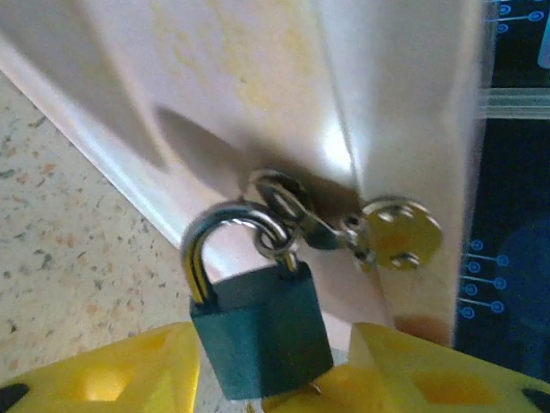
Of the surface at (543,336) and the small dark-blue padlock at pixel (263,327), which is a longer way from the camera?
surface at (543,336)
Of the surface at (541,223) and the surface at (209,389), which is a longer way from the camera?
surface at (541,223)
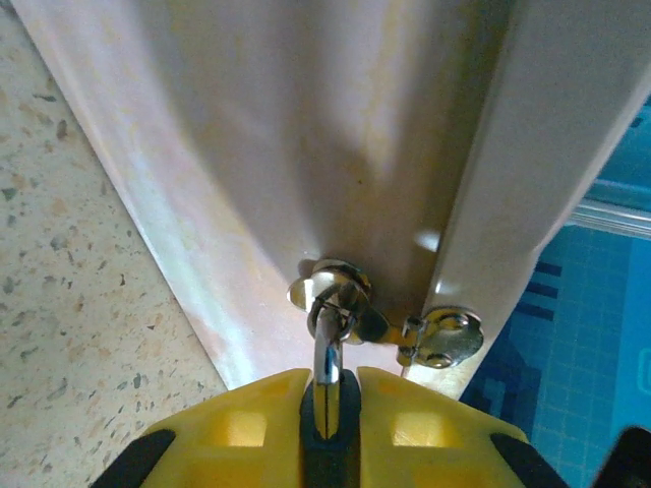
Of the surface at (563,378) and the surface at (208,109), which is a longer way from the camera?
surface at (563,378)
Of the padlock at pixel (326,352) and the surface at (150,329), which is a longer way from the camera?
surface at (150,329)
